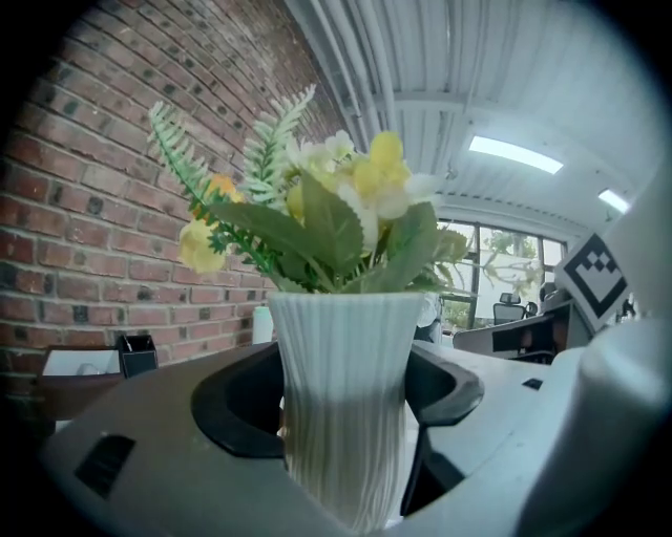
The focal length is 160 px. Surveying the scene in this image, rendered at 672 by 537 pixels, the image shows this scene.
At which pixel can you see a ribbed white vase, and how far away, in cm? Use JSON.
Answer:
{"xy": [347, 337], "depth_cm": 6.8}

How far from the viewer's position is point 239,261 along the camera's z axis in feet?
1.74

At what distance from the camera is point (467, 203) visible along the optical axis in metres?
2.37

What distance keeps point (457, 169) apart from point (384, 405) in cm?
284.8

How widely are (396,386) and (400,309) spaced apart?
0.177ft

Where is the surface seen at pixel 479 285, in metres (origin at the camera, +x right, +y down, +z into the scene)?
(2.388, 0.310, 2.164)

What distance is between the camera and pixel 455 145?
1391mm

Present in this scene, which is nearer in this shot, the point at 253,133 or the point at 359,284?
the point at 359,284

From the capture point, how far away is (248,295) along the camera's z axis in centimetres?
58.2

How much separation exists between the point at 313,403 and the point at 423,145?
2.50m

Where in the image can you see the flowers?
(347, 200)

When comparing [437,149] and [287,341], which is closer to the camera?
[287,341]

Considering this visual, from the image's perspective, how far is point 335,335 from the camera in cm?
6.8

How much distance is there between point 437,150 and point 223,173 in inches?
94.03

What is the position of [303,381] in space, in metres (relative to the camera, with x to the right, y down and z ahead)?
(-0.019, 0.062, 0.075)

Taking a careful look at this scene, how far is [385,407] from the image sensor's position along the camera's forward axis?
76 millimetres

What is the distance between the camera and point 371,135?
1318 mm

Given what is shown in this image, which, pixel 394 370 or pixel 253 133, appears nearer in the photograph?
pixel 394 370

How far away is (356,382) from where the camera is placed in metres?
0.07
